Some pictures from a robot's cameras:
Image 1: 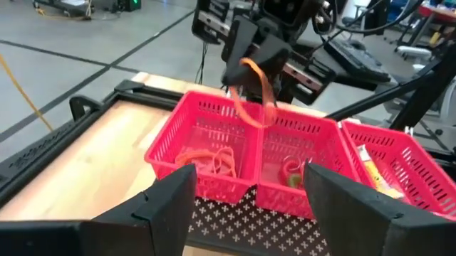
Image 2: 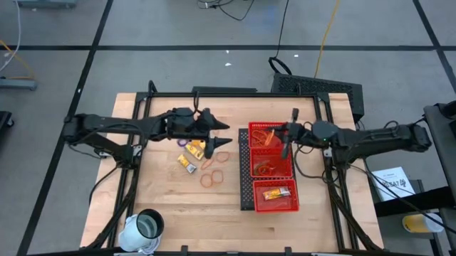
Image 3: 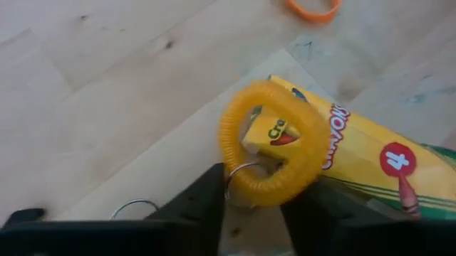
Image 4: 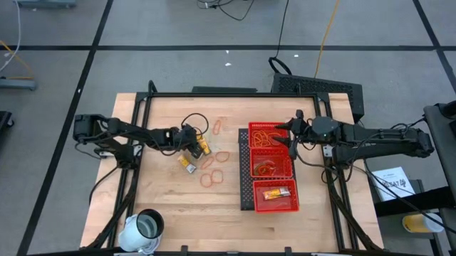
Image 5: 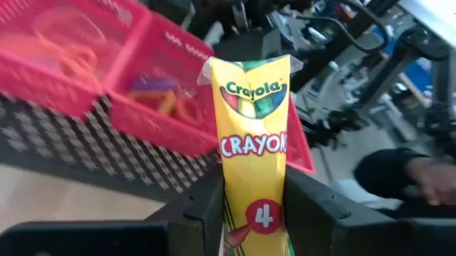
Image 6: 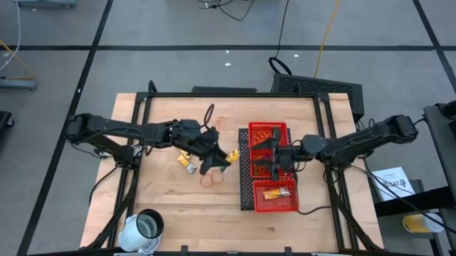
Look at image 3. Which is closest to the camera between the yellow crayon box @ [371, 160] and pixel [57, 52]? The yellow crayon box @ [371, 160]
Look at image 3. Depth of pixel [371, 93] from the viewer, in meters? 0.12 m
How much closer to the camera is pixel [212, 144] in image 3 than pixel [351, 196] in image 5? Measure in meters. 0.69 m
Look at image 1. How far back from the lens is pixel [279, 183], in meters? 0.30 m
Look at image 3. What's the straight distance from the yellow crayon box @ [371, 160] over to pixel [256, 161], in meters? 0.04 m
